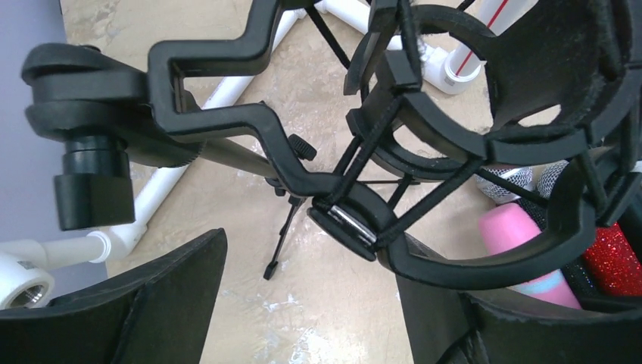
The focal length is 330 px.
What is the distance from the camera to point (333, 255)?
1.177 feet

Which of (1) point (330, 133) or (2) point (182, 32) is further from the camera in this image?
(2) point (182, 32)

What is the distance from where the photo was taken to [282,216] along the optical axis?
0.37 m

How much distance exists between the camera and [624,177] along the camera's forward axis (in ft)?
0.25

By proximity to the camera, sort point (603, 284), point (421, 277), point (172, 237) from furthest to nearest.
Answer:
point (172, 237) → point (603, 284) → point (421, 277)

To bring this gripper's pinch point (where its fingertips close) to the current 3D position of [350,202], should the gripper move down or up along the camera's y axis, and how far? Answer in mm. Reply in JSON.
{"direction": "up", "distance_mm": 20}

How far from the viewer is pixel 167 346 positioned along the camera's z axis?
0.09 meters

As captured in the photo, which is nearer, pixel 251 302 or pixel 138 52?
pixel 251 302

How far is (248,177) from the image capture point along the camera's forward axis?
37.6cm

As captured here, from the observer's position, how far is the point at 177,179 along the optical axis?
37.3 cm

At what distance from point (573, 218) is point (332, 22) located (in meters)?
0.36

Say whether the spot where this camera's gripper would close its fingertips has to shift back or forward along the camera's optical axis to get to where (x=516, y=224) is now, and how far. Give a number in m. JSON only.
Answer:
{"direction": "forward", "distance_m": 0.111}

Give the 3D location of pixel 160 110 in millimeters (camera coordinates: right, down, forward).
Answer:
(-38, -17, 74)

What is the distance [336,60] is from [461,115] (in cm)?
15.2

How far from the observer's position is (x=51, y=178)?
38.2cm

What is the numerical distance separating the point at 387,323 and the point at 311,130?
0.23 metres

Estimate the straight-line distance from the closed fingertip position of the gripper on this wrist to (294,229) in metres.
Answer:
0.22

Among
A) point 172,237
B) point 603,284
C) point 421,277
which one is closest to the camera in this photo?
point 421,277

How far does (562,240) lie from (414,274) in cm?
3.5

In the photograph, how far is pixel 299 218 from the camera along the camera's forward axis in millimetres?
366

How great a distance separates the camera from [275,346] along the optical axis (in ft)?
1.18

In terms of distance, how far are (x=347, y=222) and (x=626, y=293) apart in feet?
1.14

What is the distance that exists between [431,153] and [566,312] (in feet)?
1.00

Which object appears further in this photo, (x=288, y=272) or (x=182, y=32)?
(x=182, y=32)

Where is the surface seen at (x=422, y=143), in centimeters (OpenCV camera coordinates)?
(10.6, -4.3, 35.5)

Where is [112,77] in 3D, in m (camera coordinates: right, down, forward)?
(-0.049, -0.024, 0.074)

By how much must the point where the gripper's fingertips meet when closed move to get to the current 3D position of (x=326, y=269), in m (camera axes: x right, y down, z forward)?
(0.009, 0.070, 0.211)
